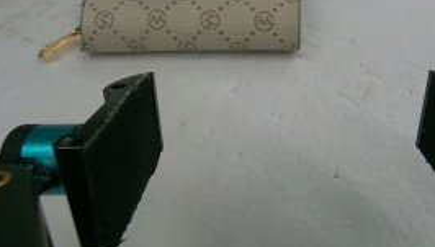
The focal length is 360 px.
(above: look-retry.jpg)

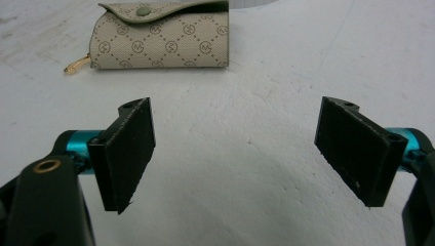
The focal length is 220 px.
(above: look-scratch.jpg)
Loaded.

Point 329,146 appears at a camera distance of 9 centimeters.
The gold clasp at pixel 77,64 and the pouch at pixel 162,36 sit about 7 centimeters from each other.
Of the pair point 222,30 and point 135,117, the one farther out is point 222,30.
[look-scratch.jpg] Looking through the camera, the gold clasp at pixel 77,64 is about 17 centimeters away.
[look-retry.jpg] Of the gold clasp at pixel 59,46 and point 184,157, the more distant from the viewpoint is the gold clasp at pixel 59,46.
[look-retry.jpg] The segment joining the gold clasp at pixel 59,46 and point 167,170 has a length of 9 centimeters.
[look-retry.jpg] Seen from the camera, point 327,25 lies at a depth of 18 centimeters.
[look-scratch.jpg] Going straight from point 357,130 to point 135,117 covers 8 centimeters.
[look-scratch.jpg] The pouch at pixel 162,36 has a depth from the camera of 16 centimeters.
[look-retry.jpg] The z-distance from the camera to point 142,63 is 18 centimeters.
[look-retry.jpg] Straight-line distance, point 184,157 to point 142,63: 6 centimeters.
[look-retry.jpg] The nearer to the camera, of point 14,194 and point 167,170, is point 14,194.
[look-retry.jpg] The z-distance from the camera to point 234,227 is 12 centimeters.
